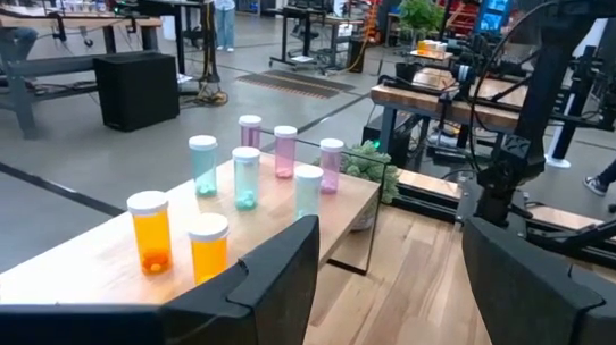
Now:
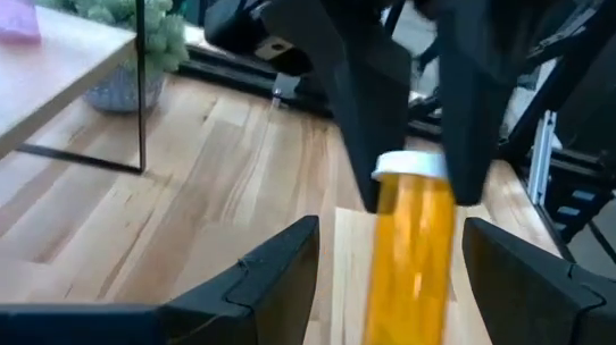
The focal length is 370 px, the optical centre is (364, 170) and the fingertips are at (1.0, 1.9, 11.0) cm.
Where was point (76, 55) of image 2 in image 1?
[352, 199]
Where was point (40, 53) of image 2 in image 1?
[335, 199]
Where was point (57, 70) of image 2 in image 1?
[346, 209]
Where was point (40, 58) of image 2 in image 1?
[335, 202]
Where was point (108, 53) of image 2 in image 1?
[368, 197]
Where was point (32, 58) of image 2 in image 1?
[333, 202]
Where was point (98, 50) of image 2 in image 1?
[363, 195]
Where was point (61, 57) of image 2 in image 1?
[345, 201]
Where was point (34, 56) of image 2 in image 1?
[333, 201]
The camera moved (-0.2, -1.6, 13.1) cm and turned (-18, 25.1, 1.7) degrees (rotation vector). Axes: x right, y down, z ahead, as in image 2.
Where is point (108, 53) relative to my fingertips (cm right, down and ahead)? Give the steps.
Same point in image 1: (368, 197)
Lens distortion: small
Corrected for the turn = (368, 197) rotated by (18, -25.1, -1.7) degrees = (191, 76)
Parallax in x = 191 - 108 = 83 px
Pixels from centre = 191 - 364 = -173 px
Depth = (focal length * move right - pixels from centre * move ahead) / parallax = (370 * (-0.2) - (-173) * 13.1) / 83 = (-74 - (-2266.3)) / 83 = 2192.3 / 83 = 26.4 cm
Right of the camera: about -18.5 cm
Down from the camera: about -8.5 cm
Offset = (right, down, depth) - fingertips = (-18.5, -8.5, 26.4) - (1.0, 1.9, 11.0) = (-19.5, -10.4, 15.4) cm
Would the fingertips close on that exact spot? no
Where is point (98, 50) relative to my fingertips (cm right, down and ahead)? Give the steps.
Same point in image 1: (363, 195)
Lens distortion: small
Corrected for the turn = (363, 195) rotated by (18, -25.1, -1.7) degrees = (184, 74)
Parallax in x = 184 - 98 = 86 px
Pixels from centre = 184 - 364 = -180 px
Depth = (focal length * move right - pixels from centre * move ahead) / parallax = (370 * (-0.2) - (-180) * 13.1) / 86 = (-74 - (-2358)) / 86 = 2284 / 86 = 26.6 cm
Right of the camera: about -19.5 cm
Down from the camera: about -8.8 cm
Offset = (right, down, depth) - fingertips = (-19.5, -8.8, 26.6) - (1.0, 1.9, 11.0) = (-20.5, -10.7, 15.6) cm
Would the fingertips close on that exact spot? no
